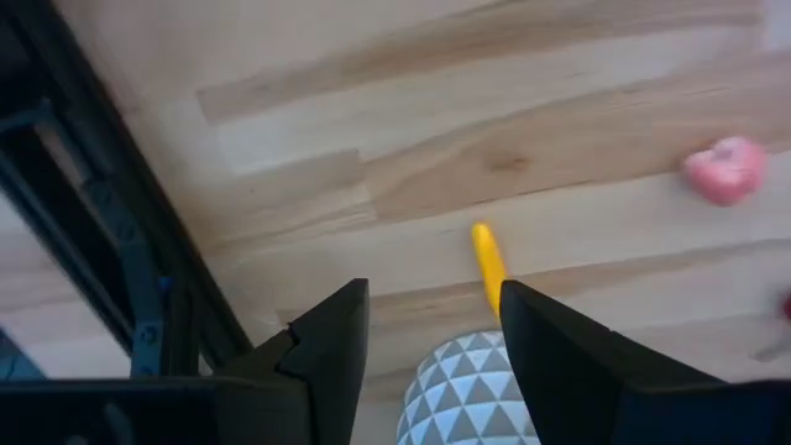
1. if the hand moves 80 millimeters straight ahead, does it still fall short of the white patterned bowl @ [476, 389]
Format: JSON
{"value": false}
2. How far forward, along the gripper's axis, is the pink berry @ [726, 172] from the tips of the jaws in millimeters? Format: JSON
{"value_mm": 62}
3. The yellow stick @ [490, 258] within 200 millimeters of the fingers' ends? Format: JSON
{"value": true}
4. If you want to line up with the pink berry @ [726, 172], is it a left or a right move? Format: JSON
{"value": "right"}
5. Where does the white patterned bowl @ [476, 389] sit laterally compared with the fingertips in millimeters? Format: JSON Positive means right.
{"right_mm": 28}
